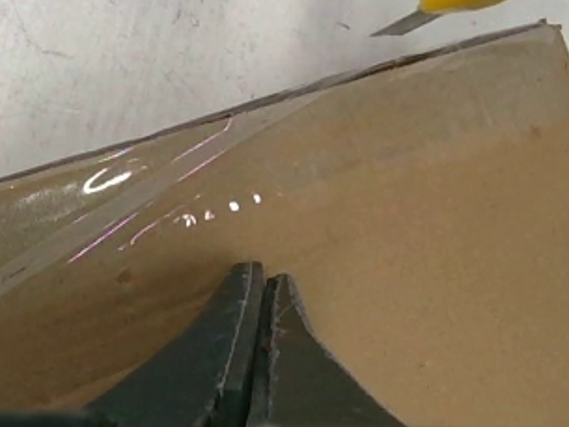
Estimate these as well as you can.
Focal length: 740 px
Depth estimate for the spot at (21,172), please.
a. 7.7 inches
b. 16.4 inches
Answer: a
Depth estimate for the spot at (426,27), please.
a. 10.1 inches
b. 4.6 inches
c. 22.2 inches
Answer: a
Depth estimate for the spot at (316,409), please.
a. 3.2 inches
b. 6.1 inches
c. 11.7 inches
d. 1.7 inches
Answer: a
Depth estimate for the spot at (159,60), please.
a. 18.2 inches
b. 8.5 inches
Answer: b
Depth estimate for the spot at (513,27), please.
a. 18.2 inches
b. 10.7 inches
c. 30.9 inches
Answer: b
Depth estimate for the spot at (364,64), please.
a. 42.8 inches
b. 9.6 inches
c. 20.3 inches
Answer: b
